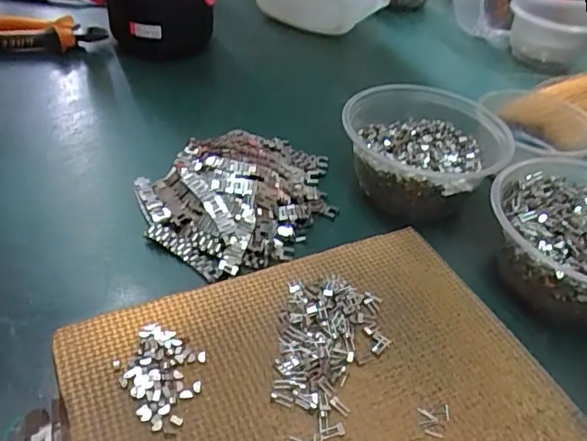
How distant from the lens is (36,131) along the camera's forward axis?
51.0cm

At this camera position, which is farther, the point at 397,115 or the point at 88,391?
the point at 397,115

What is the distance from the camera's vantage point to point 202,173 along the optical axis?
422mm

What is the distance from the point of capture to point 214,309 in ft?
1.129

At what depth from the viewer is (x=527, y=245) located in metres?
0.355

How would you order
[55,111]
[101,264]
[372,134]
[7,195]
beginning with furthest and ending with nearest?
[55,111] → [372,134] → [7,195] → [101,264]

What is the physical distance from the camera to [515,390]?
0.320 metres

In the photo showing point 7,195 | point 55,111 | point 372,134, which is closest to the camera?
point 7,195

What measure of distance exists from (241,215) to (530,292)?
207 mm

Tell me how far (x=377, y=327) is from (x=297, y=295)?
2.19 inches

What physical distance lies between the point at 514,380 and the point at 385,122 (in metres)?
0.247

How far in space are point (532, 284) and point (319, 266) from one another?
0.142 m

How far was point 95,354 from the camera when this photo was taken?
1.020 ft

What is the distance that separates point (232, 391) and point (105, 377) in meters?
0.071

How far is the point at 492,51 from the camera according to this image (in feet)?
2.376

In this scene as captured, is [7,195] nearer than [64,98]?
Yes

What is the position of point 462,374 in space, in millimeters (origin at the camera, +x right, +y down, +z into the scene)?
(102, 92, 326)

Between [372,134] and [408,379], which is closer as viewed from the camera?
[408,379]

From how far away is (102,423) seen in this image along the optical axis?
28.2 cm

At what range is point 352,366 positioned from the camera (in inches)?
12.66

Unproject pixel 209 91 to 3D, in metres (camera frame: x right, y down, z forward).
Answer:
(-0.100, -0.152, 0.641)

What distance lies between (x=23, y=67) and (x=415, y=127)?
0.423m

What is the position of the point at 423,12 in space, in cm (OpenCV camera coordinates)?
(18.7, -29.8, 77.9)
